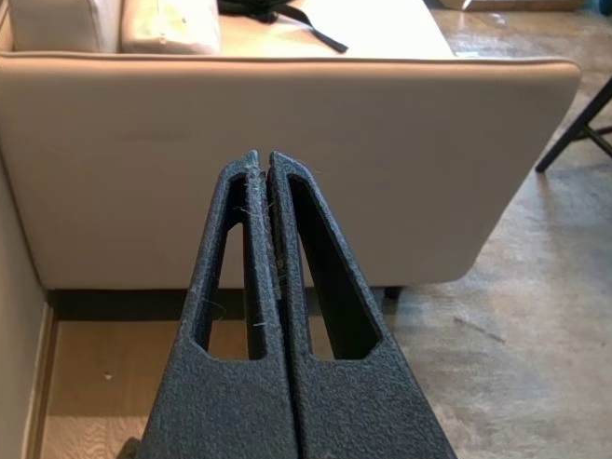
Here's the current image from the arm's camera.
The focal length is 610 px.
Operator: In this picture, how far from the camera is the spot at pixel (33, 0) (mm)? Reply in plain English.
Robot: From the viewpoint of this photo, the spot at pixel (33, 0) is 706 millimetres away.
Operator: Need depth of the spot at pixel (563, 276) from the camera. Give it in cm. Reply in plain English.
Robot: Measured from the camera, the spot at pixel (563, 276) is 154.6 centimetres away.
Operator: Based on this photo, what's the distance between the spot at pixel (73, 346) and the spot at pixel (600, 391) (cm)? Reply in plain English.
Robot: In the real scene, the spot at pixel (73, 346) and the spot at pixel (600, 391) are separated by 108.8 centimetres, point to point.
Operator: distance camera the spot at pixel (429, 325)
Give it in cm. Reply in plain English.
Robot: Measured from the camera, the spot at pixel (429, 325) is 139.1 centimetres away.
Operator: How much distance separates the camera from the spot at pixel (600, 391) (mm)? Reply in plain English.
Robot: Looking through the camera, the spot at pixel (600, 391) is about 1362 millimetres away.
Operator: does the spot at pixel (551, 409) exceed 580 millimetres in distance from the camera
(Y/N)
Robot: Y
